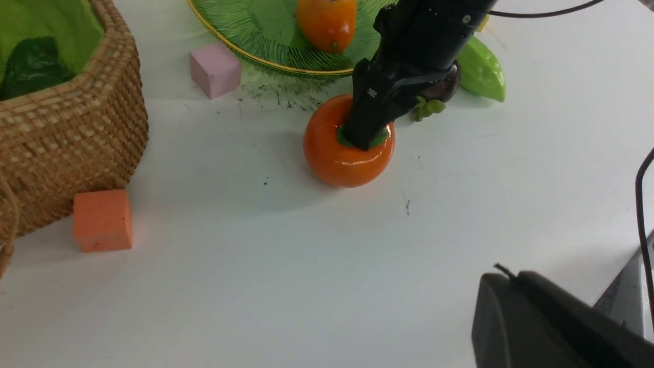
which farther the point at column 351, row 107 or the point at column 633, row 199:
the point at column 633, row 199
front-most of the point at column 380, row 74, the point at column 482, row 239:
the point at column 380, row 74
the point at column 415, row 345 depth value:
38.9 centimeters
distance camera to the point at column 177, row 253:
37.5 centimeters
distance camera to the point at column 137, row 276:
35.7 centimeters
distance between the point at column 351, row 107 and the point at column 177, row 253:
18.6 centimeters
